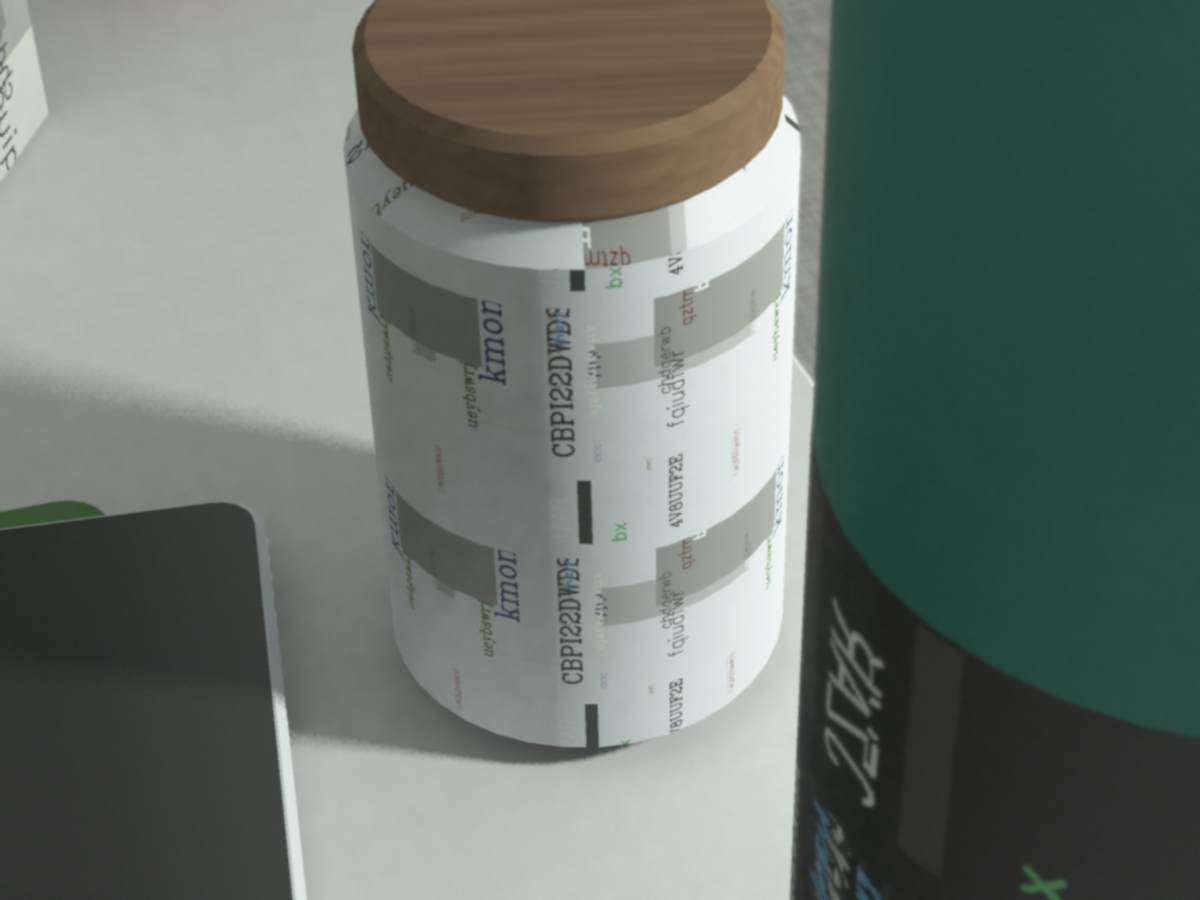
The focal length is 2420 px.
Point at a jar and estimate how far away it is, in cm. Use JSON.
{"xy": [578, 351], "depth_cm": 36.7}
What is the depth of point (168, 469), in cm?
49.2
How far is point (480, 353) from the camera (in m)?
0.371
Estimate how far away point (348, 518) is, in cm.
47.9
